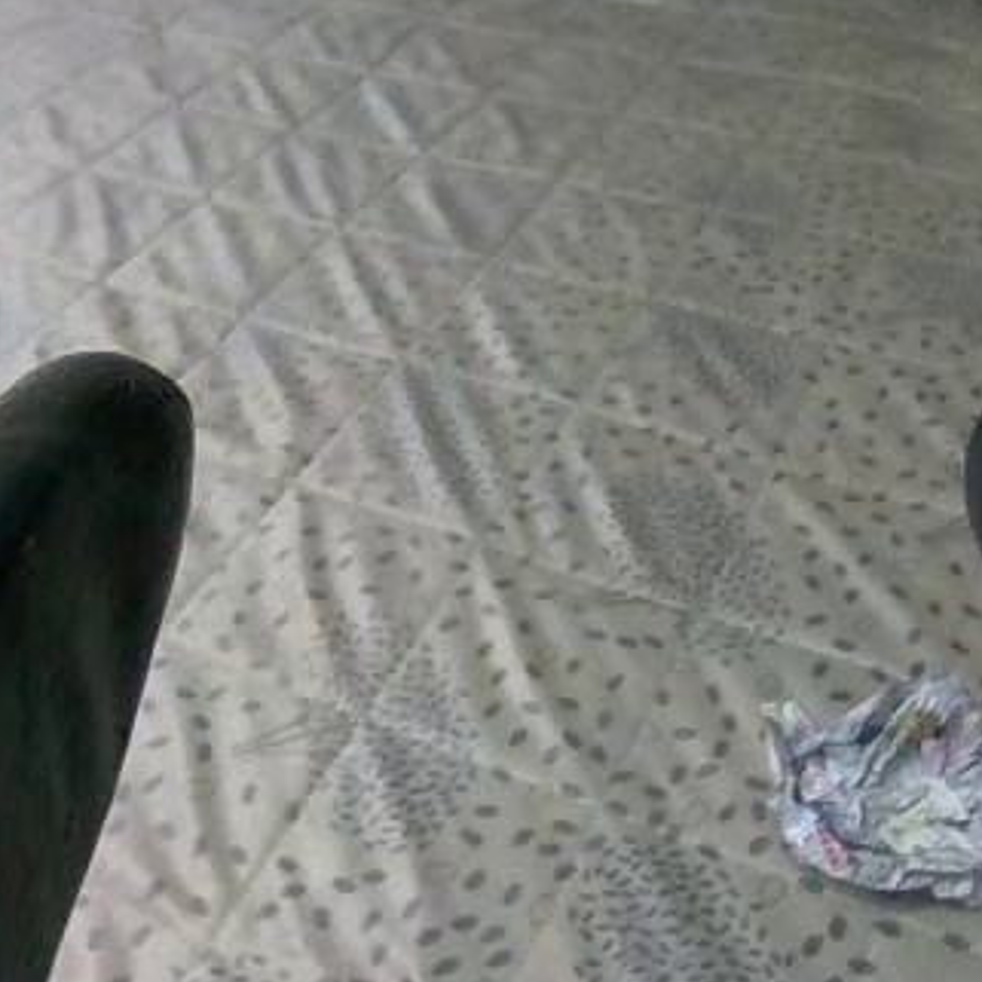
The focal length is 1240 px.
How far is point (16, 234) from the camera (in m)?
0.734
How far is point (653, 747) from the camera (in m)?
0.455
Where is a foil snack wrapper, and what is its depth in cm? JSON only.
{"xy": [903, 796], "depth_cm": 41.0}
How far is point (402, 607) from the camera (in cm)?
50.9
